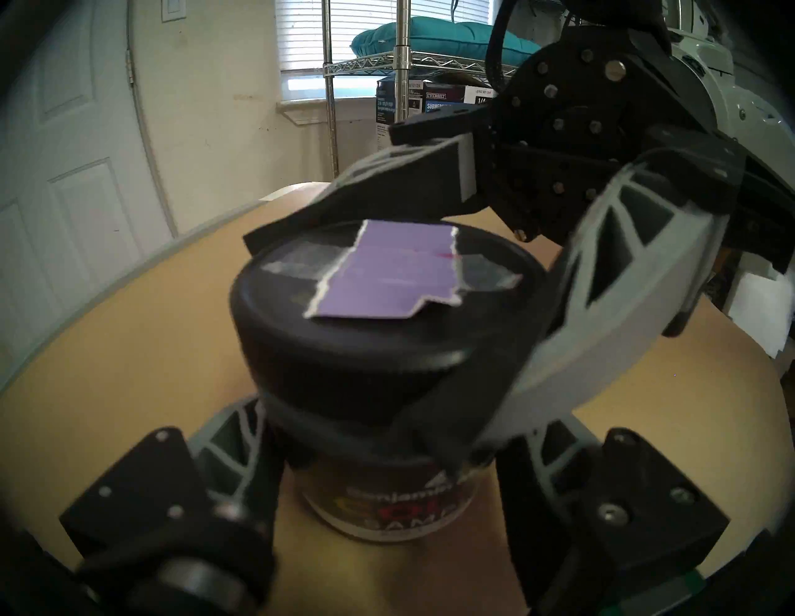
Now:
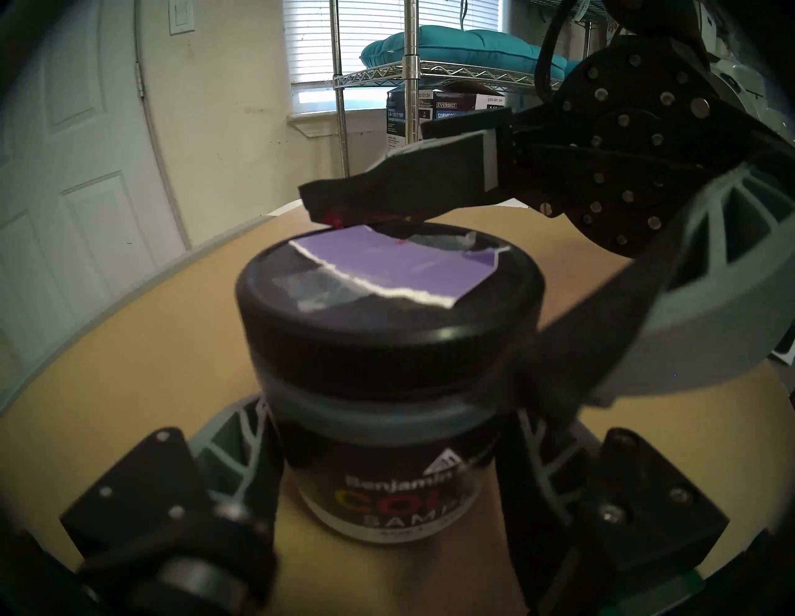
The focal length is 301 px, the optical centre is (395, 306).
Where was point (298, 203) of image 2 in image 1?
[291, 188]
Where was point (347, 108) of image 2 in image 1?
[336, 96]
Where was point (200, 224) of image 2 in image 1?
[187, 210]
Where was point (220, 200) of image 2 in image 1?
[208, 186]
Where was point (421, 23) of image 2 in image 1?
[413, 13]
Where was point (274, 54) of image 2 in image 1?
[265, 42]
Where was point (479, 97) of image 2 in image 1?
[467, 89]
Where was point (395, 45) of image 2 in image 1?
[386, 35]
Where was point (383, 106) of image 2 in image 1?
[373, 95]
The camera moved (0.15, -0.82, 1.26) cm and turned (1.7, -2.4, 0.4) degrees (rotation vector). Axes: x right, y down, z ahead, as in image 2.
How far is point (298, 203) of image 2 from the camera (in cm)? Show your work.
Same point in image 1: (291, 188)
Lens distortion: small
Without the rotation = (291, 188) rotated by (-1.7, 2.4, -0.4) degrees = (305, 200)
Shift in x = 305 - 298 = 7 px, too small to triangulate
Estimated depth ≈ 40.6 cm
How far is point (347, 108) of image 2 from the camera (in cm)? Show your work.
Same point in image 1: (336, 96)
Lens distortion: too large to triangulate
Estimated depth ≈ 89.5 cm
